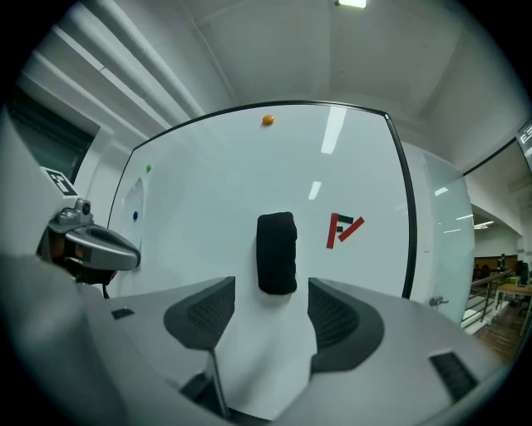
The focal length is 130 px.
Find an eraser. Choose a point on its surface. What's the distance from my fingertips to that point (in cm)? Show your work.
Where the fingertips would meet: pixel (260, 273), depth: about 10.7 cm
Eraser: pixel (277, 253), depth: about 16.2 cm
Forward = object depth - fingertip depth = 16.2 - 10.7 = 5.5 cm
Right of the fingertips: about 1.9 cm
Down from the fingertips: about -0.1 cm
Distance = sqrt(forward^2 + right^2 + down^2) = sqrt(5.5^2 + 1.9^2 + (-0.1)^2) = 5.8 cm
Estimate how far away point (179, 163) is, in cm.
31.0
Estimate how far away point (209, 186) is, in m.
0.259
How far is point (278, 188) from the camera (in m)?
0.222
